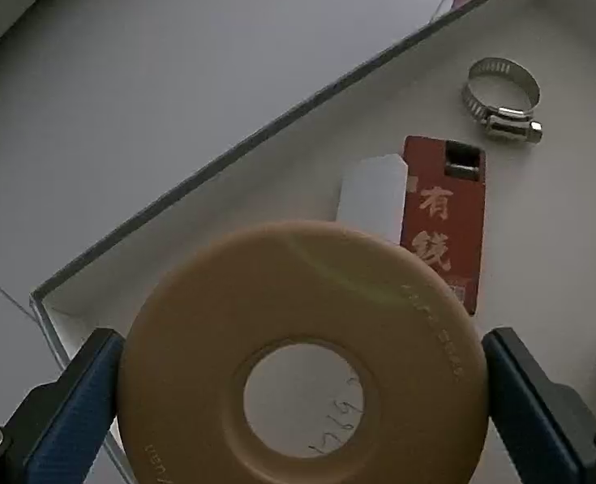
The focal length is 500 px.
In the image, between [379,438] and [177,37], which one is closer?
[379,438]

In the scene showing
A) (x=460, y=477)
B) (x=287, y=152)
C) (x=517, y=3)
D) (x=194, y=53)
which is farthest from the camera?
(x=194, y=53)

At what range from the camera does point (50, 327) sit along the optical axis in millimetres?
156

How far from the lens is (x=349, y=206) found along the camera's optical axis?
0.183 m

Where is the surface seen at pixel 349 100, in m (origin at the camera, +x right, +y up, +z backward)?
(0.020, 0.055, -0.188)

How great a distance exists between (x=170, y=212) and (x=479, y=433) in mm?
122

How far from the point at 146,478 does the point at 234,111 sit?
2.273 feet

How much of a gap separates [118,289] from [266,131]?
84 millimetres

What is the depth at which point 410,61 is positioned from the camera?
0.193 meters

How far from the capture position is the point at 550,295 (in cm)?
17.7

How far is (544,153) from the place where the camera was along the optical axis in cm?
19.6

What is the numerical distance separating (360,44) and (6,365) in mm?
751

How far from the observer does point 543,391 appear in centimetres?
8.4

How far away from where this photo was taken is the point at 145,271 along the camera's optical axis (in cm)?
18.7

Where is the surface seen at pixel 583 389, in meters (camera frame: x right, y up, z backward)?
(0.109, -0.059, -0.164)

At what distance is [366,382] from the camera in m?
0.103

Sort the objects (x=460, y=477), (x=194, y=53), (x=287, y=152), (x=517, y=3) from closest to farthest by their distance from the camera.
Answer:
(x=460, y=477), (x=287, y=152), (x=517, y=3), (x=194, y=53)

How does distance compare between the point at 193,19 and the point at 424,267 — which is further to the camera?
the point at 193,19

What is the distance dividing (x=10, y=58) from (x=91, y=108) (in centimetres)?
25.0

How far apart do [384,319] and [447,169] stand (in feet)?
0.329

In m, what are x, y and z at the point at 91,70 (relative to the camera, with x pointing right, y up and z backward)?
(-0.359, 0.291, -0.771)

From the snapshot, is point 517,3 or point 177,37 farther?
point 177,37

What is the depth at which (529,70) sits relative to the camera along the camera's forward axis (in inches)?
8.31
